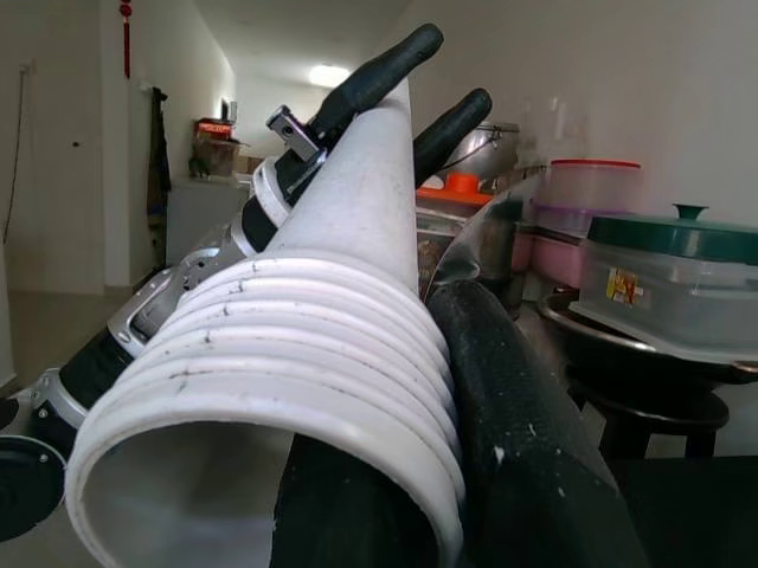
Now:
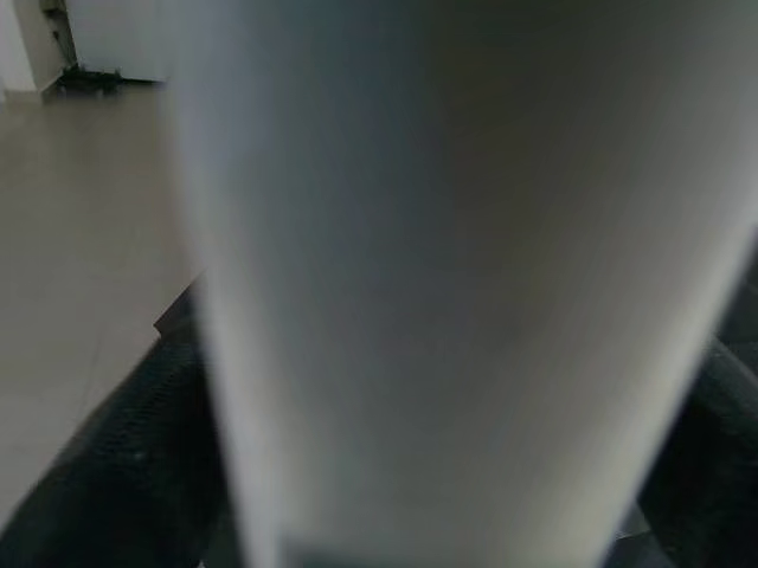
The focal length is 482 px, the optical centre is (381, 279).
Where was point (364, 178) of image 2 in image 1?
out of view
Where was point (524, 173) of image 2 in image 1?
out of view
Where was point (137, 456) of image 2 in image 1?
out of view
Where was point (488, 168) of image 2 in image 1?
out of view
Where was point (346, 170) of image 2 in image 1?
out of view
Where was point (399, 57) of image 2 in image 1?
out of view
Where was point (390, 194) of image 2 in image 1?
out of view
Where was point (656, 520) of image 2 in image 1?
on the gripper
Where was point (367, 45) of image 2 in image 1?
out of view
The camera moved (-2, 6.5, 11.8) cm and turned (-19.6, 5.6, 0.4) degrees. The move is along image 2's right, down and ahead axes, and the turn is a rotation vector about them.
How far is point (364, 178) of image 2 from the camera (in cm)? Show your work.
In image 1: out of view, so can't triangulate
Estimated depth ≈ 4.4 cm
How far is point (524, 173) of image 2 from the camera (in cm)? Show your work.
In image 1: out of view, so can't triangulate
Estimated depth ≈ 4.2 cm
